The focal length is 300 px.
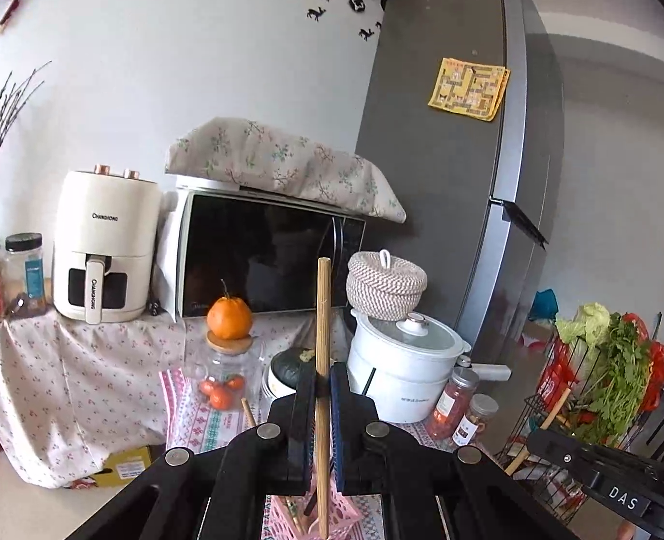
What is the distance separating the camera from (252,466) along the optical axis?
0.193 feet

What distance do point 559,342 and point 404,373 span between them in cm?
37.6

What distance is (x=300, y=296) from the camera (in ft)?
2.392

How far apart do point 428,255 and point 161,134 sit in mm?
846

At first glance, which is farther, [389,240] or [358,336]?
[389,240]

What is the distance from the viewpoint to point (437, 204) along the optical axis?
2.710 feet

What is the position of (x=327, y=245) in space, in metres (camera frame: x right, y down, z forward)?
(-0.011, -0.061, 0.733)

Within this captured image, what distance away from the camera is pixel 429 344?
53.8 centimetres

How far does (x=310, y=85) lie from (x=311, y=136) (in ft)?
0.644

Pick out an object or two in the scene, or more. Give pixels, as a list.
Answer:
- pink basket (333, 531)

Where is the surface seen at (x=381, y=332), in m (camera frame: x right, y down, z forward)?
(0.093, 0.117, 0.549)

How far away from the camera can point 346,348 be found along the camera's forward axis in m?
0.901

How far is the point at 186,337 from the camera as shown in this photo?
1.915 feet

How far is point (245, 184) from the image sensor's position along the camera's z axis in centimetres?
51.2

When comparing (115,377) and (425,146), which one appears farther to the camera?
(425,146)

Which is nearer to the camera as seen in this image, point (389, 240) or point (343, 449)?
point (343, 449)

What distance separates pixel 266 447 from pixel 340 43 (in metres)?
1.271

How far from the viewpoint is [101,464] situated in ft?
1.211
